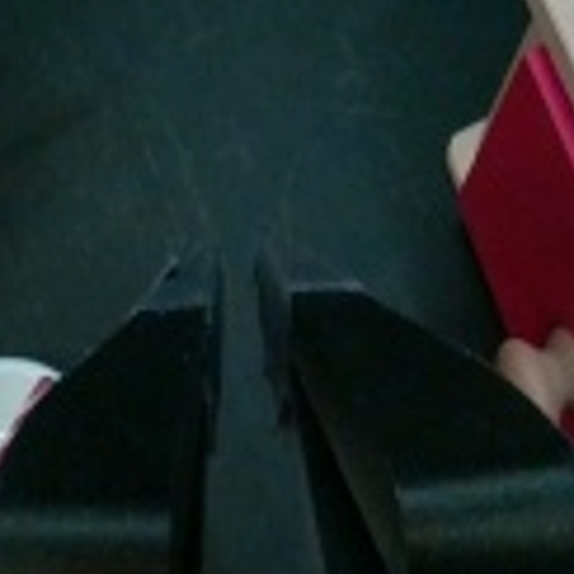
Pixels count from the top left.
In this image, the depth of the spot at column 101, row 25 is roughly 0.296 m.
The estimated depth of the spot at column 134, row 256 from the camera is 0.275 m.
Looking through the camera, the spot at column 35, row 449 is about 0.078 m away.
Seen from the camera, the spot at column 247, row 505 lies at a depth of 0.257 m.
Along the camera's viewing axis, the spot at column 63, row 214 is 0.279 m out.
